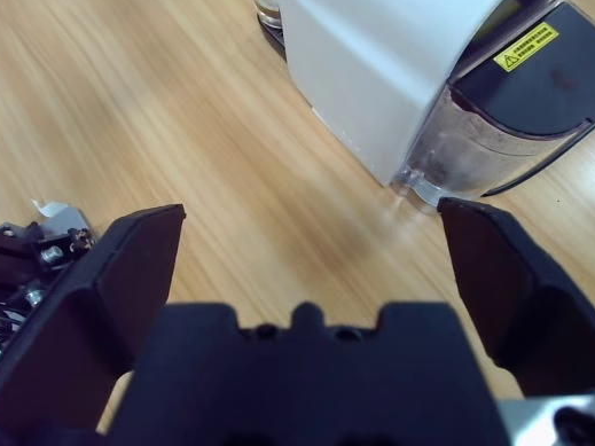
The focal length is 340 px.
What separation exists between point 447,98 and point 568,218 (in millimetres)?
237

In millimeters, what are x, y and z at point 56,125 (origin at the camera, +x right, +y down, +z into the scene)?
(-284, -115, 407)

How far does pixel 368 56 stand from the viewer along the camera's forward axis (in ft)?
0.778

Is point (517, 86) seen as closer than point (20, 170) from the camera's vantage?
Yes

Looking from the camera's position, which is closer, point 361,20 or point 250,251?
point 361,20

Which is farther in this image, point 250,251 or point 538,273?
point 250,251

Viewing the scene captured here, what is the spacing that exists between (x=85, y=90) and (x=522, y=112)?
18.02 inches

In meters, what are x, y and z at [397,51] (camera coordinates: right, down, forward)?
(0.063, -0.108, 0.213)

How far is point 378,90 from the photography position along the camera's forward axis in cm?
25.0

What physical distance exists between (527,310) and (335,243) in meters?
0.267

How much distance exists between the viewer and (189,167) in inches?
14.97

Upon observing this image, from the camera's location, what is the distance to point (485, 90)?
0.194m

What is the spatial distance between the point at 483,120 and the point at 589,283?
0.805 ft

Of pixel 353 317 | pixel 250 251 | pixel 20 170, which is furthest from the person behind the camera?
pixel 20 170

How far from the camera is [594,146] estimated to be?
35.6cm

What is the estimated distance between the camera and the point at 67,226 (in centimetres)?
35.9

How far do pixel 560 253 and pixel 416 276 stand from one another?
144 millimetres

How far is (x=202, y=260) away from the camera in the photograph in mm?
351

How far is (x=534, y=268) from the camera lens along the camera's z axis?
0.079 m

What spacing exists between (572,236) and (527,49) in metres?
0.225

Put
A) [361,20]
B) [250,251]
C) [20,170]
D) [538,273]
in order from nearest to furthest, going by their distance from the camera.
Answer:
1. [538,273]
2. [361,20]
3. [250,251]
4. [20,170]

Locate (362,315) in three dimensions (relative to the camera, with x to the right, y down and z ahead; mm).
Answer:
(63, 90, 326)

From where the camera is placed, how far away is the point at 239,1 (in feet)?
1.443
